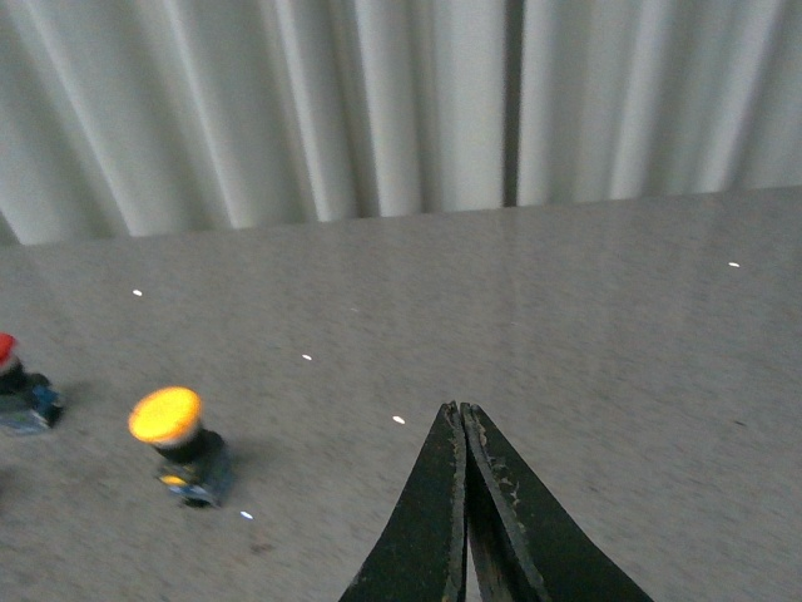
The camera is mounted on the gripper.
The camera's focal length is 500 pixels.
Prompt: Someone behind the camera is looking at the yellow cap seen at (166, 417). Which way should they turn their head to see the red-capped pushbutton, left or right?
Response: left

Prompt: Which side edge of the image does the red-capped pushbutton fail to be nearer to than the yellow cap seen at (166, 417), right or left?
Response: right

